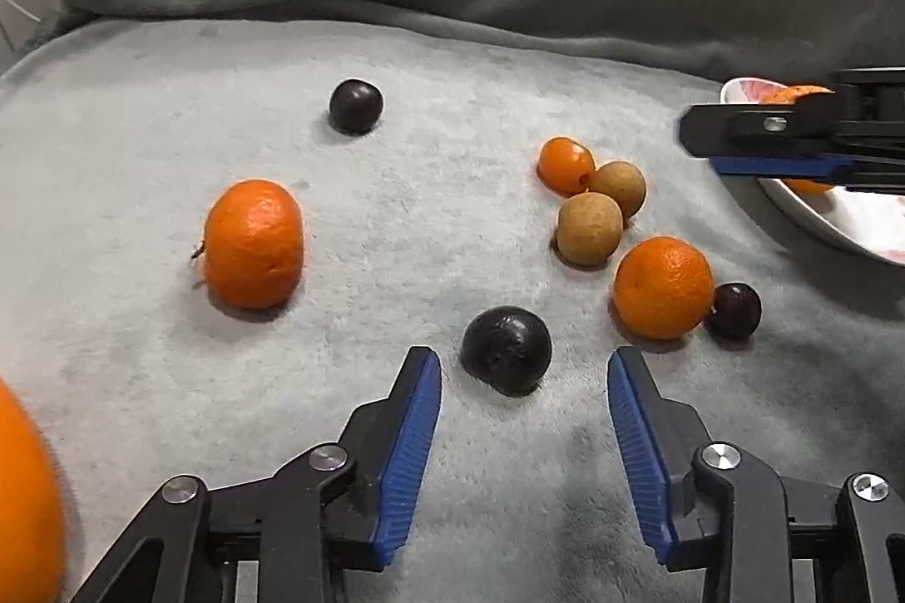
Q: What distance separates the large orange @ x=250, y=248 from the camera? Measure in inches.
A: Somewhere near 5.3 in.
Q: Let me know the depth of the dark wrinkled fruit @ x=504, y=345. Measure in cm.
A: I'd estimate 14.8 cm.
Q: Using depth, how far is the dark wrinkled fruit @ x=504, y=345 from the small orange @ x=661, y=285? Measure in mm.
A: Looks like 59 mm.
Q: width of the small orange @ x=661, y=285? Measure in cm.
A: 3.6 cm, roughly.
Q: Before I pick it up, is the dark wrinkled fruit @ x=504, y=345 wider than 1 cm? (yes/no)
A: yes
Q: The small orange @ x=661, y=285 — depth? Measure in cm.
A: I'd estimate 16.9 cm.
